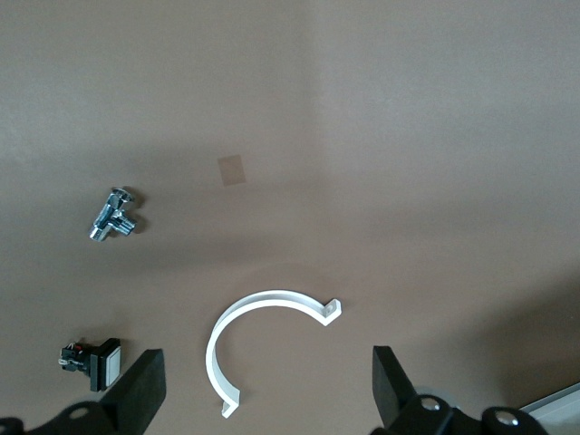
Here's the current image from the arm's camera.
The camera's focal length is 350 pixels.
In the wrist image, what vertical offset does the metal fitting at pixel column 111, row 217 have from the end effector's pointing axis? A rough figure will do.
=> Up: 5 cm.
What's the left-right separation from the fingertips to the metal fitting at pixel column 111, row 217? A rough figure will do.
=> Left: 17 cm.
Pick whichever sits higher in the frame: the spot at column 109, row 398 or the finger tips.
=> The finger tips.
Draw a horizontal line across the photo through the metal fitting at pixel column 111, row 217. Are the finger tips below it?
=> Yes.
